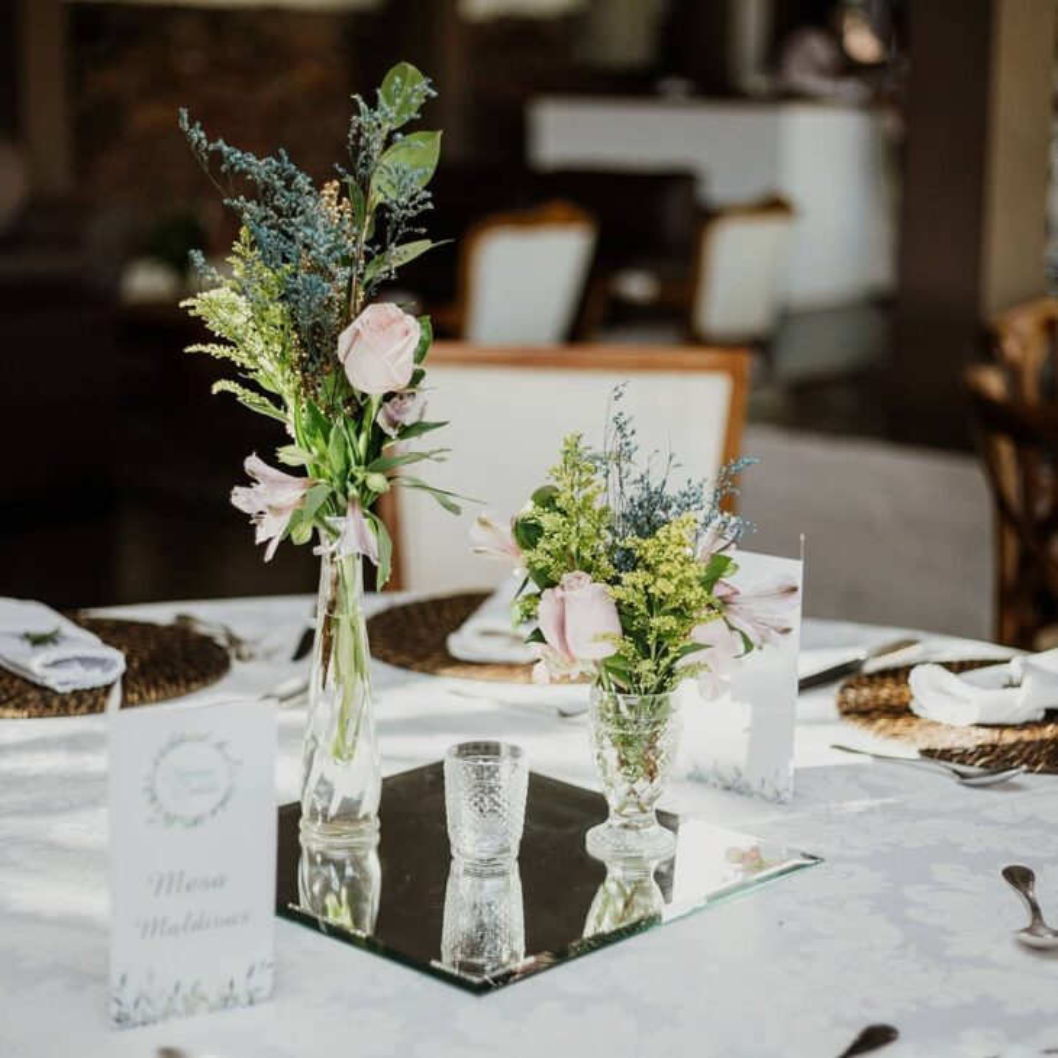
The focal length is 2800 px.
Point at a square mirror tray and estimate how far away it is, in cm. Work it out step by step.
Pixel: (512, 902)
Opposite edges: (277, 893), (816, 863)
Apparent size = √((816 - 277)² + (893 - 863)²) = 540 px
Real size ≈ 36.6 cm
Depth = focal length × real size / apparent size = 2800 × 36.6 / 540 = 189.8 cm
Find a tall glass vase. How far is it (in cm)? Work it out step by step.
Pixel: (339, 715)
Opposite edges: (339, 558), (342, 845)
Apparent size = √((342 - 339)² + (845 - 558)²) = 287 px
Real size ≈ 20.0 cm
Depth = focal length × real size / apparent size = 2800 × 20.0 / 287 = 195.1 cm
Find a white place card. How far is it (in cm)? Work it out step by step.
Pixel: (190, 858)
Opposite edges: (181, 1015), (199, 707)
Apparent size = √((199 - 181)² + (1015 - 707)²) = 309 px
Real size ≈ 18.4 cm
Depth = focal length × real size / apparent size = 2800 × 18.4 / 309 = 166.7 cm
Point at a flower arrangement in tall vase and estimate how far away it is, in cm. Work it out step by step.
Pixel: (331, 393)
Opposite edges: (342, 845), (354, 97)
Apparent size = √((354 - 342)² + (845 - 97)²) = 748 px
Real size ≈ 50.7 cm
Depth = focal length × real size / apparent size = 2800 × 50.7 / 748 = 189.8 cm
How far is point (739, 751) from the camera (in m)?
2.105
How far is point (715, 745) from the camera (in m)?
2.117
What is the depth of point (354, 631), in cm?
194.8
